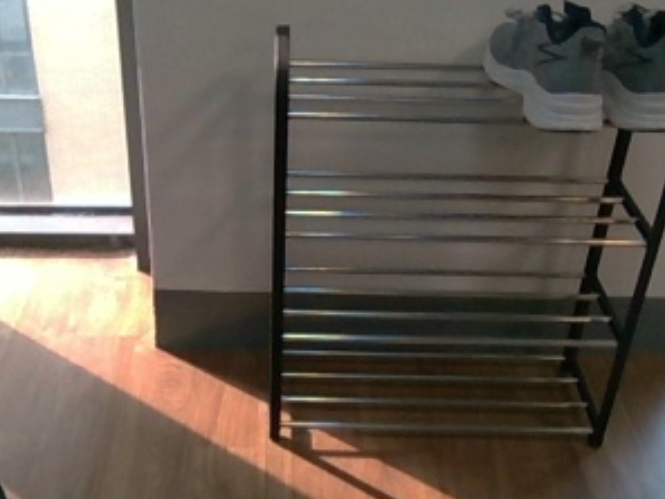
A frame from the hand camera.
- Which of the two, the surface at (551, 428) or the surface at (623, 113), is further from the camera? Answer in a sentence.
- That would be the surface at (551, 428).
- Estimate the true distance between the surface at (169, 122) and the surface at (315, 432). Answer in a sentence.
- It's about 1.5 feet.
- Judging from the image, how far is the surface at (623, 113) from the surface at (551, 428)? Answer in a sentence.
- It comes to 1.5 feet.
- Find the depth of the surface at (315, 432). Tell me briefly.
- 4.0 feet from the camera.
